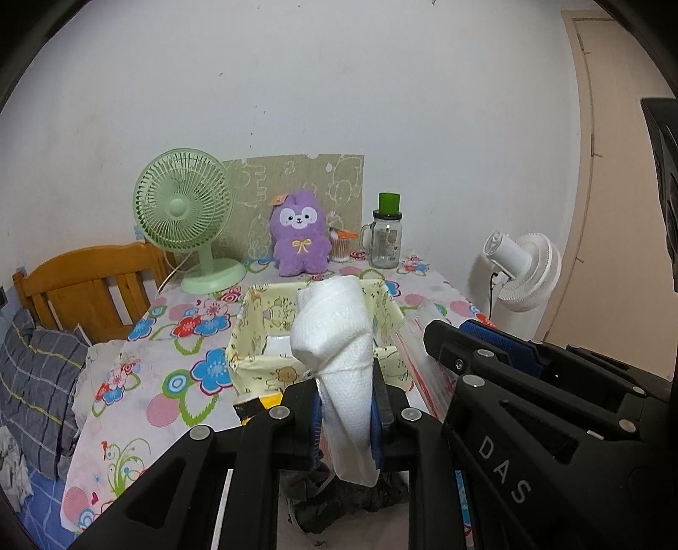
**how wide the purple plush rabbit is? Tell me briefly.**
It's about 12.8 cm across.

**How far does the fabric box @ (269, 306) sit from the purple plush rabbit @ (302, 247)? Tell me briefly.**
Best guess: 25.4 cm.

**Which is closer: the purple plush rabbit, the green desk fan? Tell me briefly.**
The green desk fan, it seems.

